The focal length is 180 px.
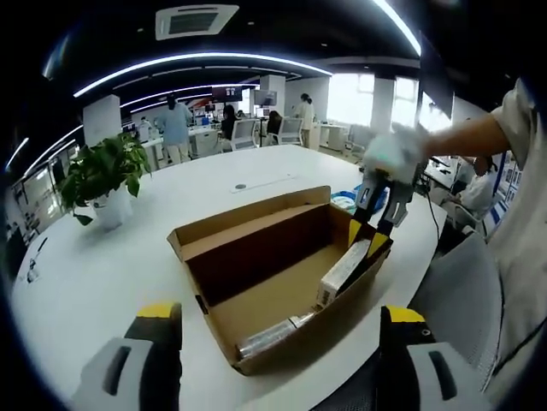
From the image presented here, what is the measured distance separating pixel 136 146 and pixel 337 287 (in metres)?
0.679

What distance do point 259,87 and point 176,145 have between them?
15.242 ft

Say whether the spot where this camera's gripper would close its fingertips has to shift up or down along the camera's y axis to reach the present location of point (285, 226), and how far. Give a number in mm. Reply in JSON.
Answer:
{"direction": "up", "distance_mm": 45}

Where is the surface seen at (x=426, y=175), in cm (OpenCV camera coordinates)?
(74.1, -24.7, 68.3)

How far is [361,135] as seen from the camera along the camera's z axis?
285.5 centimetres

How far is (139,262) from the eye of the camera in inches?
12.12

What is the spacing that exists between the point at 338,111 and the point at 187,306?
18.416 ft

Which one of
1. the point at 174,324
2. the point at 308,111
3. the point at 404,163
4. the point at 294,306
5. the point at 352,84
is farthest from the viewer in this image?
the point at 352,84

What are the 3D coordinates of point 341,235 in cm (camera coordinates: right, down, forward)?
(12.2, 2.6, 35.7)

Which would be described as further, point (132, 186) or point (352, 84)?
point (352, 84)

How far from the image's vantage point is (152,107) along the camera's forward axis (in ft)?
13.392

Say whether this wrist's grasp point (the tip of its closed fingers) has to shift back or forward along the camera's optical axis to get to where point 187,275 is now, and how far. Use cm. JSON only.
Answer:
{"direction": "forward", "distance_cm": 7.3}

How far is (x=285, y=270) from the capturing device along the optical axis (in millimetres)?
322

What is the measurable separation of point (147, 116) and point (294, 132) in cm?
542.7

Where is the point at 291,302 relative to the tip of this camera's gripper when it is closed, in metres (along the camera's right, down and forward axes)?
(0.017, 0.075, 0.142)

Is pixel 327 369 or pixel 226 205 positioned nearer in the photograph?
pixel 327 369

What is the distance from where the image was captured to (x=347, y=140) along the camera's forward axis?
4.115 metres

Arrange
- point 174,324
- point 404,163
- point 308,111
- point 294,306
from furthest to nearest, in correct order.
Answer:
point 308,111 → point 294,306 → point 404,163 → point 174,324

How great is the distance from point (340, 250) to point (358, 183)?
1.462ft

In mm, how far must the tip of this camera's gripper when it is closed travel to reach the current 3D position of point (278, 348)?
91

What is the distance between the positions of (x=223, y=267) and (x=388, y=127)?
489.7 cm

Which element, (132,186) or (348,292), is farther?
(132,186)

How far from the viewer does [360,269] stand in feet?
0.810

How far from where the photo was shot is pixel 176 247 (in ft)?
0.815

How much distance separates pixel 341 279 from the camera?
22.1cm

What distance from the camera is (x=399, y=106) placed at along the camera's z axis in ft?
9.872

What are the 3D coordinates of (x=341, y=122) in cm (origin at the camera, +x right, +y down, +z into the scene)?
(171.4, -289.1, 441.9)
